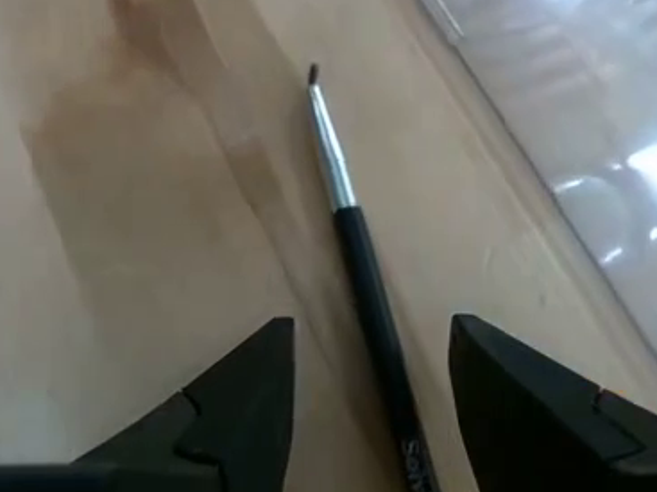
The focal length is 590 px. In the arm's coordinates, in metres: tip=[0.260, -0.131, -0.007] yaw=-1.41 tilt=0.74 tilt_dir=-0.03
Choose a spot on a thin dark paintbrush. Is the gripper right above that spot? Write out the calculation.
Thin dark paintbrush: at (360, 272)
Spot straight below the gripper: (374, 361)
Error right in the image ≈ -0.002 m
Error up in the image ≈ 0.018 m
Image right, in the arm's axes = (cos(yaw), sin(yaw)) = (cos(-1.41), sin(-1.41)) = (0.160, -0.987)
Image up, in the arm's axes = (-sin(yaw), cos(yaw)) = (0.987, 0.160)
Move = error right · image right + error up · image up = -0.002 · (0.160, -0.987) + 0.018 · (0.987, 0.160) = (0.017, 0.005) m
New position = tip + move = (0.260, -0.131) + (0.017, 0.005) = (0.277, -0.126) m
Length of the move = √(0.017² + 0.005²) = 0.018 m
Lined up (within 0.02 m)? 0.018 < 0.02, so yes
